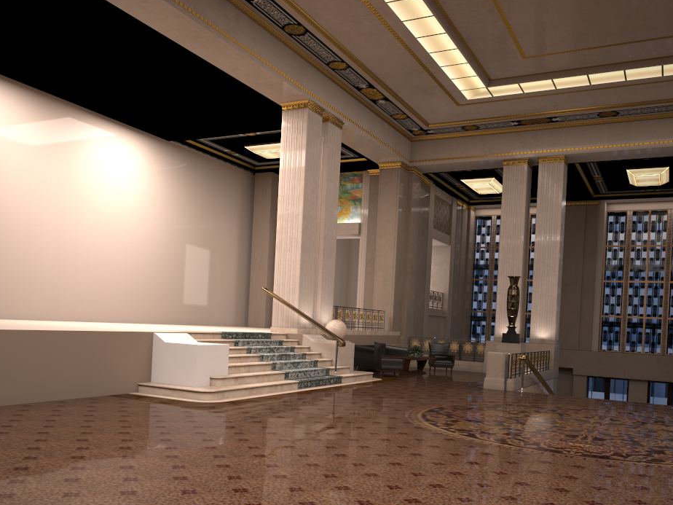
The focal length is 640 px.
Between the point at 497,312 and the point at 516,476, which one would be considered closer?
the point at 516,476

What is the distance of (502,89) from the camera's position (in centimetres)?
1667

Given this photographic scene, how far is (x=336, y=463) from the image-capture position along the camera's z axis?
18.4 ft

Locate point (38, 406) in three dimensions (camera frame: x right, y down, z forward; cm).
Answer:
(-381, 196, 799)

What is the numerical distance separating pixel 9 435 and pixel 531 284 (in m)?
22.7

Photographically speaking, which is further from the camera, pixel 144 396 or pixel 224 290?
pixel 224 290

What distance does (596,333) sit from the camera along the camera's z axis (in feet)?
78.7

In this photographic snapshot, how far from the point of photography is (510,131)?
1944 centimetres

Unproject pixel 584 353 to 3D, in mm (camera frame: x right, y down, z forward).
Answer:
(9245, 3740, 23723)

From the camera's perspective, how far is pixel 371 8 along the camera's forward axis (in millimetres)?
12912

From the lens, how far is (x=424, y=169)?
21149 millimetres

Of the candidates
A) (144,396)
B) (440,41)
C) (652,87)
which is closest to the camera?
(144,396)

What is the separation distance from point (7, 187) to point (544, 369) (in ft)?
46.9

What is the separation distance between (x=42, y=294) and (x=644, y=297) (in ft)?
67.1

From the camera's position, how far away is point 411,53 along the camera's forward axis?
14.8 metres

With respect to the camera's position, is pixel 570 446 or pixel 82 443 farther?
pixel 570 446

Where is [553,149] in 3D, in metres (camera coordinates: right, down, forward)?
(6.17, -2.91, 18.80)

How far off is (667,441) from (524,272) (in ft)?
38.2

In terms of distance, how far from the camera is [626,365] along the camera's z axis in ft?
75.5

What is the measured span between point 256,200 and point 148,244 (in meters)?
5.22

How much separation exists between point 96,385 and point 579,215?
20382 mm

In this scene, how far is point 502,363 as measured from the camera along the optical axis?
13618mm

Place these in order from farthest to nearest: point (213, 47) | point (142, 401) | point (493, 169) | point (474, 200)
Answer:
point (474, 200)
point (493, 169)
point (213, 47)
point (142, 401)
